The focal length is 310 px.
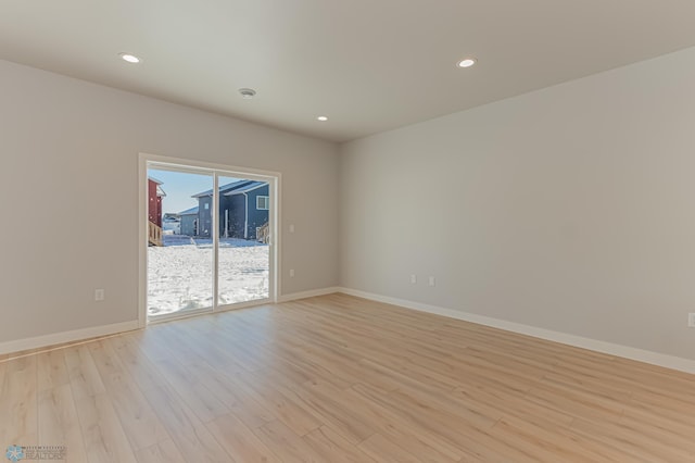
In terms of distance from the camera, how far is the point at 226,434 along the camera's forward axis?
187 cm

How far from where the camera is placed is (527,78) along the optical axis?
331cm

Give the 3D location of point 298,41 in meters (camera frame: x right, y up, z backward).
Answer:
(-0.42, 1.62, -2.65)

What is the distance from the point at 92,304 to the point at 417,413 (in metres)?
3.67

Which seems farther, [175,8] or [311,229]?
[311,229]

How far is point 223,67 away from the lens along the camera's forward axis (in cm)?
311

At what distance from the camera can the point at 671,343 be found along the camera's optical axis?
9.25 ft

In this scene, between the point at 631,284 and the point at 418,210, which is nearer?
the point at 631,284

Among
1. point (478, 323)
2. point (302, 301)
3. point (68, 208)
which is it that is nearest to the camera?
point (68, 208)

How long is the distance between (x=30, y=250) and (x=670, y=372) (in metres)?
6.18

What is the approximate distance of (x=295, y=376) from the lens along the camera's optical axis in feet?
8.54

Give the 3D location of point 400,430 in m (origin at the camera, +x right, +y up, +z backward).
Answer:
(0.33, -1.23, -1.92)

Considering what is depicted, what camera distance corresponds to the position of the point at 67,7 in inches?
88.4

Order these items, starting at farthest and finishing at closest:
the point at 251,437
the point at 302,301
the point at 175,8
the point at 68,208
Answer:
the point at 302,301, the point at 68,208, the point at 175,8, the point at 251,437

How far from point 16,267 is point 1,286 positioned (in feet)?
0.66

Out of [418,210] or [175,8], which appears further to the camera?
[418,210]

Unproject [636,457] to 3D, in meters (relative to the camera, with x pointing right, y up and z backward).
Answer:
(1.59, -1.24, -1.70)

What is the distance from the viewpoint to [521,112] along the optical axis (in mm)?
3738

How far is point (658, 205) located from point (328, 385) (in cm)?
342

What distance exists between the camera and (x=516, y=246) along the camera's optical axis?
3811mm

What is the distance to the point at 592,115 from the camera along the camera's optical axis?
3.25 metres

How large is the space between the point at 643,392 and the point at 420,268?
2.73 meters

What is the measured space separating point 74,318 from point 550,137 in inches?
223
